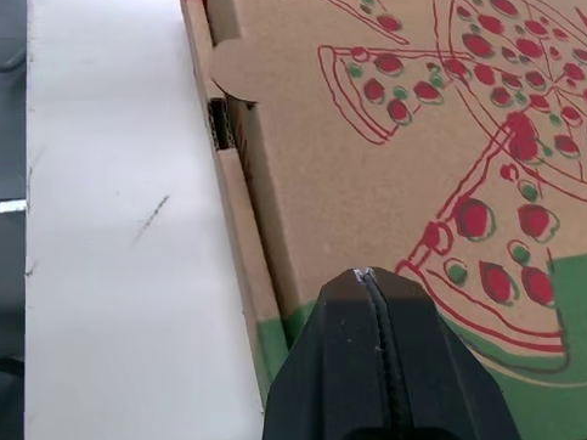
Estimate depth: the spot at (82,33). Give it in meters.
0.259 meters.
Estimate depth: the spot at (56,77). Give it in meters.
0.241 meters.
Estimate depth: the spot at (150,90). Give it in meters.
0.245 meters.
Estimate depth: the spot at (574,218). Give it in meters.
0.128 meters.
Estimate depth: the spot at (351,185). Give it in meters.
0.118 meters.
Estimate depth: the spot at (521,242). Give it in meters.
0.119 meters.
